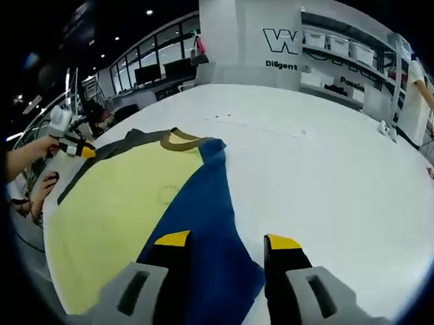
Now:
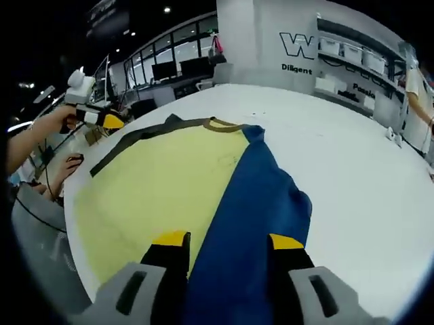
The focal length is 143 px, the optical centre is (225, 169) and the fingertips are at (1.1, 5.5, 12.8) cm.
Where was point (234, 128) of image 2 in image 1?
[191, 144]
